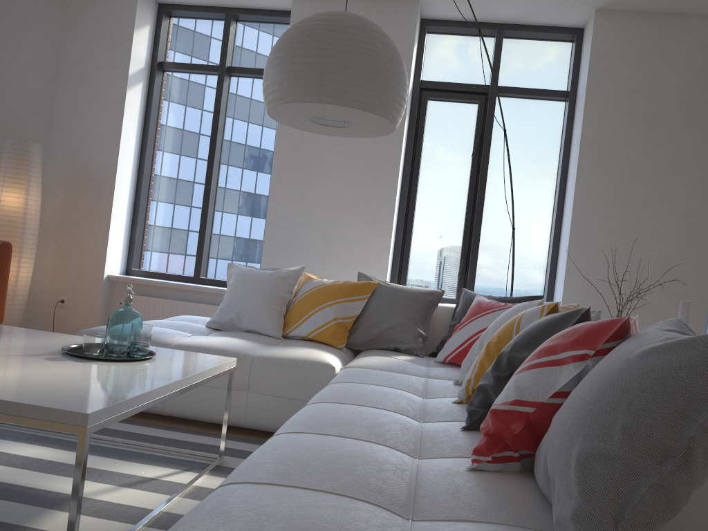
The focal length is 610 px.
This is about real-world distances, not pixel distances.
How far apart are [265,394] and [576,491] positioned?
2.06m

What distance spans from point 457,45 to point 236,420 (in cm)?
367

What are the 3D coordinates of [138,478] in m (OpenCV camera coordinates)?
(-0.79, 0.78, 2.24)

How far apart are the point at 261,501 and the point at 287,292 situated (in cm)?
260

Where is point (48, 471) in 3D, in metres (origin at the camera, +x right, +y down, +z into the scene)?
(-1.10, 0.74, 2.21)

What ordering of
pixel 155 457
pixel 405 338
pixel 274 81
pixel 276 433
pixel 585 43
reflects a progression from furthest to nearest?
pixel 585 43 → pixel 405 338 → pixel 155 457 → pixel 274 81 → pixel 276 433

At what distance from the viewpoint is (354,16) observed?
7.72ft

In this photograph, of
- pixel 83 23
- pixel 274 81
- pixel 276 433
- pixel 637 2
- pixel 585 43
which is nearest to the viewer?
pixel 276 433

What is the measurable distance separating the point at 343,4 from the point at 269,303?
2.60 m

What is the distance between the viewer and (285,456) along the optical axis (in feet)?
4.50

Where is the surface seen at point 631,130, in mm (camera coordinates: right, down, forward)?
(2027, -987, 4476)

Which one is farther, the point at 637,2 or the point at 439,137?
the point at 439,137

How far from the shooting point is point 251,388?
2.92 m

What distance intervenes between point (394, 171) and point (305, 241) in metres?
0.87

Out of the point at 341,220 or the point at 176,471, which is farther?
the point at 341,220

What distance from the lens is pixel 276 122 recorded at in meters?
5.32

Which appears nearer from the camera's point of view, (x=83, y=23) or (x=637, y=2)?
(x=637, y=2)

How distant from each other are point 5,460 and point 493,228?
384 centimetres

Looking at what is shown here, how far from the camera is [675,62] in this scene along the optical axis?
4.45 metres

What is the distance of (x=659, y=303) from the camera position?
4416 mm

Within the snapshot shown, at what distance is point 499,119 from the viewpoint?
5062 millimetres

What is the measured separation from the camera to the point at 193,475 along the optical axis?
2343 millimetres

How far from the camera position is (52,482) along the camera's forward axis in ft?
6.96
